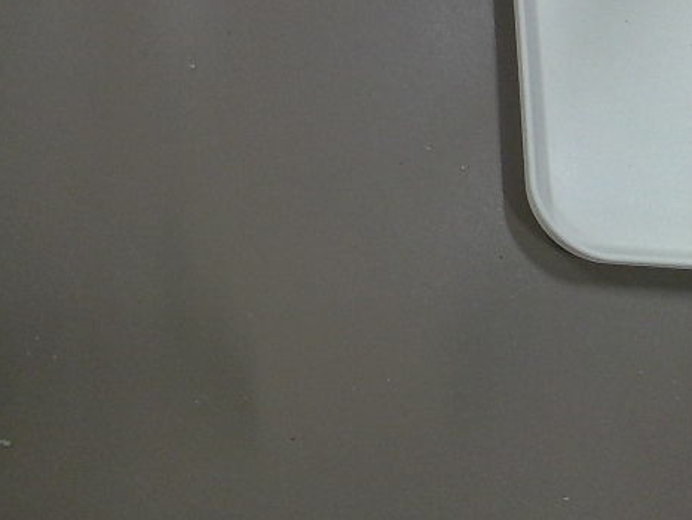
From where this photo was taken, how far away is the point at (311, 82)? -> 30.7 centimeters
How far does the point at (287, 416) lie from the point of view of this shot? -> 26.2 centimeters
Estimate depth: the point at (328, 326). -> 27.6 centimeters
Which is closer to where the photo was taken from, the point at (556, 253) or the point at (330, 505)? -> the point at (330, 505)
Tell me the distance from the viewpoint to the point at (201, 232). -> 27.8 centimeters
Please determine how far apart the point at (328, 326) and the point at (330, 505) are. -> 6.8 centimeters
